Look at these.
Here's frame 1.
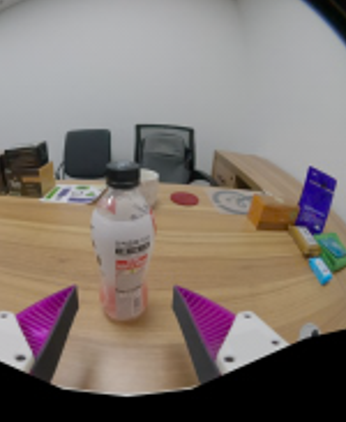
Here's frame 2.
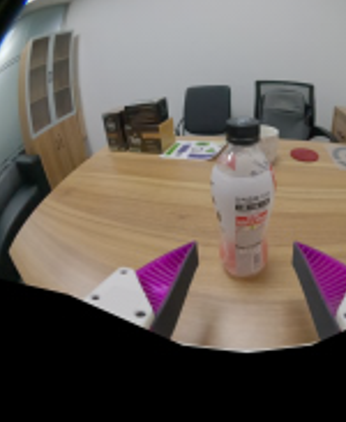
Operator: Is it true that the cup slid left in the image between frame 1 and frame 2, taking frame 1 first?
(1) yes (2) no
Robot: (2)
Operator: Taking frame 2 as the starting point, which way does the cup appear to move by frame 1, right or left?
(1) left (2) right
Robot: (1)
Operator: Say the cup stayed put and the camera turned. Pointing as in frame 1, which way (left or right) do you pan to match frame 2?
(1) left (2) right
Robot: (1)
